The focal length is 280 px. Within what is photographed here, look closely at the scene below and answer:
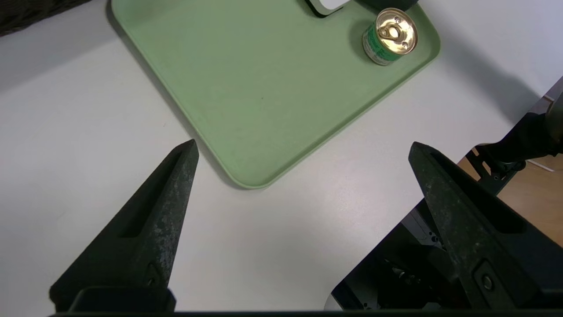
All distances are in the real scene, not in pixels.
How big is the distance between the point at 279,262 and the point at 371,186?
15.0 cm

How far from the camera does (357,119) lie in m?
0.373

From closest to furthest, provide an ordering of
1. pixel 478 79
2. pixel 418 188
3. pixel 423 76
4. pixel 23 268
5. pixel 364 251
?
pixel 23 268 → pixel 364 251 → pixel 418 188 → pixel 423 76 → pixel 478 79

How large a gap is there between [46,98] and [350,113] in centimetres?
33.4

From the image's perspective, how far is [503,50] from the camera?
47.9cm

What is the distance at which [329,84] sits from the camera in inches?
14.46

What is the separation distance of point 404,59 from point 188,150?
0.397 metres

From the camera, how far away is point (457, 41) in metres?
0.452

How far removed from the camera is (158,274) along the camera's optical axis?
80mm

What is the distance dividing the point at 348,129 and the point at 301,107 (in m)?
0.069

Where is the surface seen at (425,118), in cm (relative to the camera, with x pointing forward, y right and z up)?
(40.6, 20.8, 6.1)

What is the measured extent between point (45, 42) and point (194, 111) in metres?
0.159

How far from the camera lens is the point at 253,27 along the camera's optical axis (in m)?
0.350

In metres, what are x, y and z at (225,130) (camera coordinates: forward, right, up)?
(0.318, -0.062, 0.033)

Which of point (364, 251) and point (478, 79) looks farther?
point (478, 79)

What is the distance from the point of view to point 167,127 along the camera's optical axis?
0.995 feet

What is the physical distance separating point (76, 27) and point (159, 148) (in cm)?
15.5

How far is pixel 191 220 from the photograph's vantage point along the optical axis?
0.294m

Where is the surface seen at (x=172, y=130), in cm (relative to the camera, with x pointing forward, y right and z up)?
(30.5, -11.7, 3.3)

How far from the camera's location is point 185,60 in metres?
0.319

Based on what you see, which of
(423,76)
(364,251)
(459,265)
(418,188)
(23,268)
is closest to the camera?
(459,265)

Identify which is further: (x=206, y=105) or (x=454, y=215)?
(x=206, y=105)

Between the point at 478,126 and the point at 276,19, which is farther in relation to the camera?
the point at 478,126
